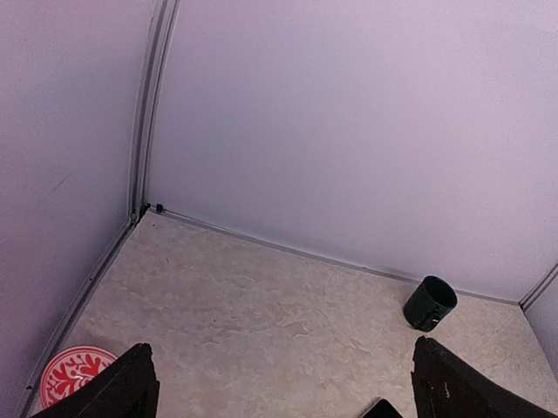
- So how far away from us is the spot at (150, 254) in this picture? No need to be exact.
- approx. 20 inches
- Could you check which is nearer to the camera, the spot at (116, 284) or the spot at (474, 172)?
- the spot at (116, 284)
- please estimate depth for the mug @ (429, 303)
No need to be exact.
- approx. 21 inches
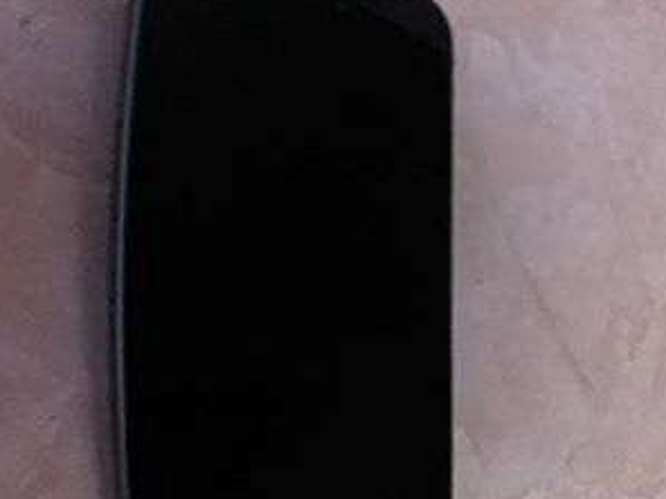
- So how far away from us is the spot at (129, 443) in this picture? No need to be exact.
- approx. 5 inches
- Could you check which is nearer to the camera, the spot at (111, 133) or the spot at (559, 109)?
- the spot at (111, 133)
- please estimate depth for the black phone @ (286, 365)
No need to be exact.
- approx. 6 inches
